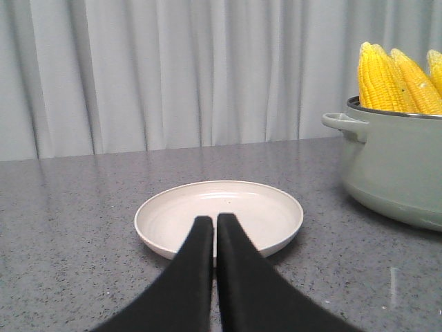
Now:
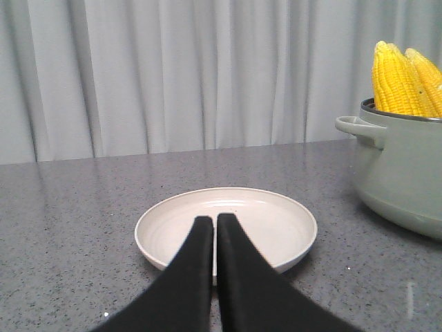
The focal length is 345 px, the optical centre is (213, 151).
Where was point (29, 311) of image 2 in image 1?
[37, 291]
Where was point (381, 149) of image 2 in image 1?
[363, 142]
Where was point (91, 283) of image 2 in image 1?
[94, 267]
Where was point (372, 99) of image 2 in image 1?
[358, 97]
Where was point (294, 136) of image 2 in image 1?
[288, 133]
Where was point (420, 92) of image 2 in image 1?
[403, 90]
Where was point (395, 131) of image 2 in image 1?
[375, 126]
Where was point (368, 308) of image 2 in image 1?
[347, 285]
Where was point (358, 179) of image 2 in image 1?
[343, 172]
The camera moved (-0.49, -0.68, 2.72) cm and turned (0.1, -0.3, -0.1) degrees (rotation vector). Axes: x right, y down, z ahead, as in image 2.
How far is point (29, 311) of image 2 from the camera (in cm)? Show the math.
In image 1: (37, 291)
Lens distortion: small
Corrected for the turn = (37, 291) rotated by (-0.1, 0.3, 0.1) degrees = (39, 291)
Parallax in y = 291 - 311 = -20 px
Pixels from centre = 291 - 151 = 140 px
Depth = (focal length * move down - pixels from centre * move ahead) / parallax = (345 * (-0.68) - 140 * 2.72) / (-20) = (-234.6 - 380.8) / (-20) = -615.4 / (-20) = 30.8 cm
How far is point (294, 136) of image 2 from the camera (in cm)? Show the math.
In image 1: (288, 133)
Lens distortion: small
Corrected for the turn = (288, 133) rotated by (-0.1, 0.3, 0.1) degrees = (290, 134)
Parallax in x = 290 - 294 = -4 px, too small to triangulate
Depth: about 82.0 cm
